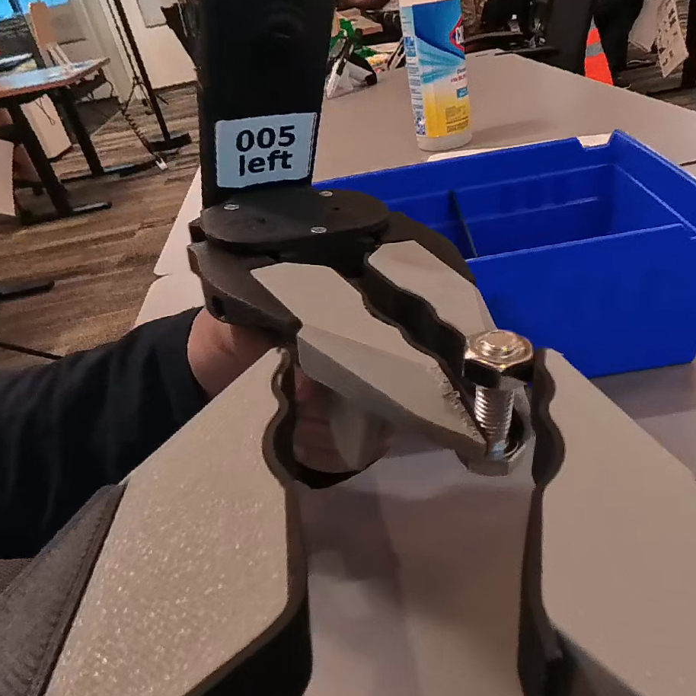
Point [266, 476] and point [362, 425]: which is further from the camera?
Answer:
point [362, 425]
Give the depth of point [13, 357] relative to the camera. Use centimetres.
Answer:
251.7
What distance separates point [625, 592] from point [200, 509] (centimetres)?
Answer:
5.8
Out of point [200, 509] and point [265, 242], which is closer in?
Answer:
point [200, 509]
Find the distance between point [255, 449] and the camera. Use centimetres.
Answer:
10.0
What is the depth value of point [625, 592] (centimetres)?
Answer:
6.9
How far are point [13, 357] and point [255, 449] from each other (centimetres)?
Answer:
271.9
